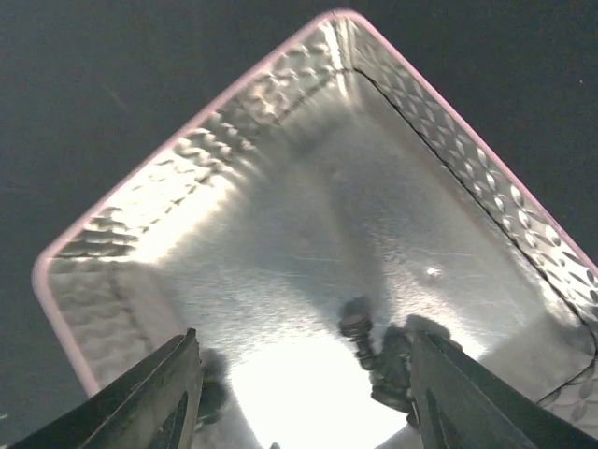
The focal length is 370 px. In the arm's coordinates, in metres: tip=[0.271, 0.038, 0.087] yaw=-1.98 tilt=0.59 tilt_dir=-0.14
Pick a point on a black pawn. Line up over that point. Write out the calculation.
Black pawn: pixel (356, 326)
Where the gripper would land: (334, 314)
Gap right in the picture ≈ 0.011 m
Gap up in the picture ≈ -0.004 m
Picture right, in the arm's axes = (cos(yaw), sin(yaw)) = (cos(-1.98), sin(-1.98)) = (-0.398, -0.917)
Picture up, in the arm's axes = (-sin(yaw), cos(yaw)) = (0.917, -0.398)
Move = gap right × picture right + gap up × picture up = 0.011 × (-0.398, -0.917) + (-0.004) × (0.917, -0.398) = (-0.008, -0.008) m
Target = tip + move = (0.271, 0.038) + (-0.008, -0.008) = (0.263, 0.030) m
Distance to move = √((-0.008)² + (-0.008)²) = 0.011 m
Lined up before the move (within 0.02 m)? 0.011 < 0.02, so yes
